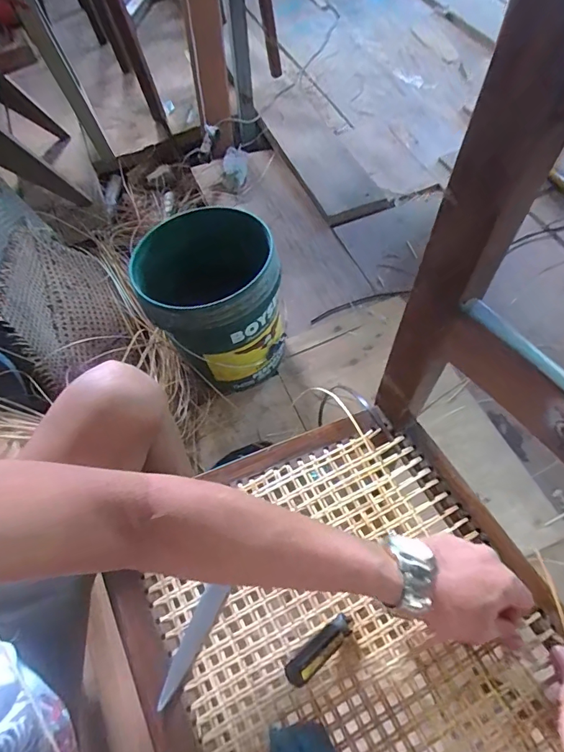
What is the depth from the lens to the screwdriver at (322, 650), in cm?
39.1
